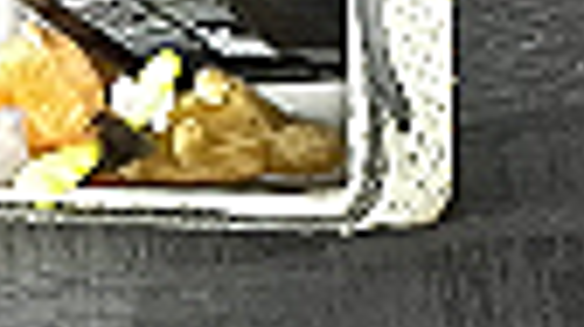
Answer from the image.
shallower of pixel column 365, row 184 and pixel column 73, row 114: pixel column 365, row 184
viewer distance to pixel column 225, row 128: 472 mm
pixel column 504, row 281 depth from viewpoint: 474 mm
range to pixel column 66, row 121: 501 mm
